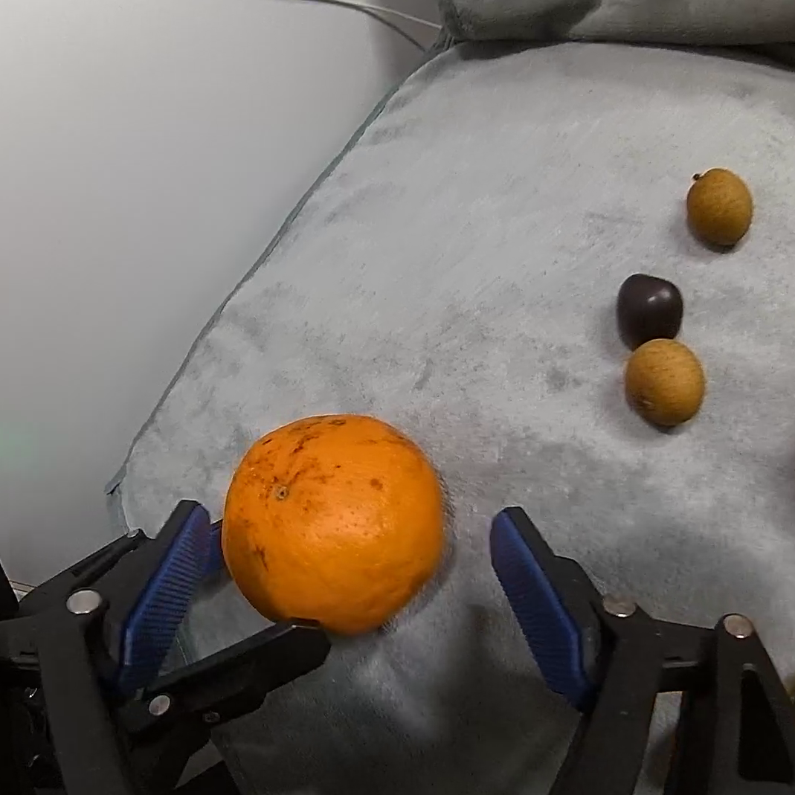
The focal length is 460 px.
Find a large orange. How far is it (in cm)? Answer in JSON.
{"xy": [332, 520], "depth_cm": 11.6}
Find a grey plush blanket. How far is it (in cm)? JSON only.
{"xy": [439, 289], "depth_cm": 18.8}
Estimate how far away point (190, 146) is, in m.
0.231
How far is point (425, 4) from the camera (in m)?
0.256
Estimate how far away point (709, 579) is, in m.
0.088
